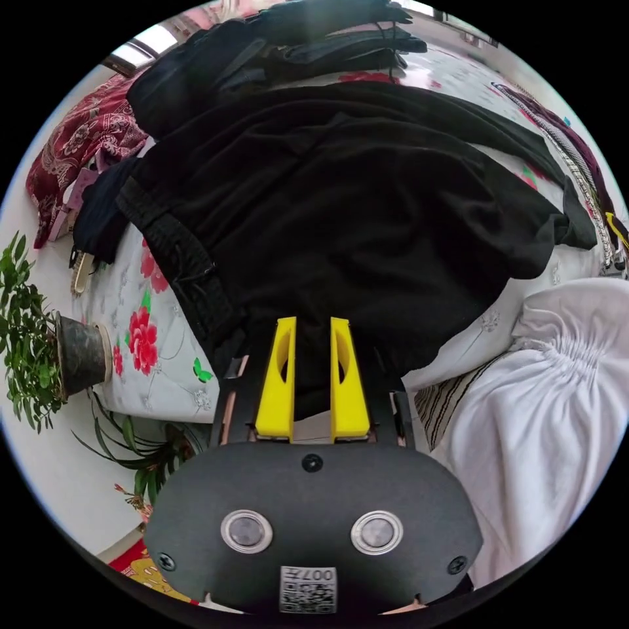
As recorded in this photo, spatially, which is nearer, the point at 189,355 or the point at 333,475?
the point at 333,475

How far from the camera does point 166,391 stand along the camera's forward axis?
0.239 meters

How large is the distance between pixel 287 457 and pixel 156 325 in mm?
330

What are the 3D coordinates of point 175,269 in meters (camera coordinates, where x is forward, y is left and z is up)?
(0.198, 0.187, 0.066)

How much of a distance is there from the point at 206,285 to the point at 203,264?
0.029 metres

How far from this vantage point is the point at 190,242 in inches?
7.62

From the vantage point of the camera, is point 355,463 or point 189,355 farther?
point 189,355

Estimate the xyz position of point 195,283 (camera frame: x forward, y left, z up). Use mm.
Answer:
(192, 146, 43)

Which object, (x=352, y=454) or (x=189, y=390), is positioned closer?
(x=352, y=454)

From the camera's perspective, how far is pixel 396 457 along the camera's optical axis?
4.5cm

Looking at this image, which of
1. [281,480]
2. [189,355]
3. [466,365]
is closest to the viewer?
[281,480]

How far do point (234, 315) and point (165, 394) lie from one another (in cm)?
23.4

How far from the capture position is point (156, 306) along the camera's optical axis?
24.3cm

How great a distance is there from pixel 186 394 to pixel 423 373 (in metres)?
0.324

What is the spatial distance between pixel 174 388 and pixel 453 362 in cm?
39.0

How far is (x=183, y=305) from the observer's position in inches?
7.77

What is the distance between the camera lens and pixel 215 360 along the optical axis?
0.185 meters

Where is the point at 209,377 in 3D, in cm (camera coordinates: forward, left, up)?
(21.5, 14.2, -7.7)

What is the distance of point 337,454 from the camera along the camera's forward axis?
4.7cm

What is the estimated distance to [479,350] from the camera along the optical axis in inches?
6.26

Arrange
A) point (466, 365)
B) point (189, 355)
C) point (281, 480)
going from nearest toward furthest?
point (281, 480) → point (466, 365) → point (189, 355)

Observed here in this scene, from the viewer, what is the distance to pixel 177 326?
231 mm

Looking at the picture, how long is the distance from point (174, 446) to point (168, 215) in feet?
2.960
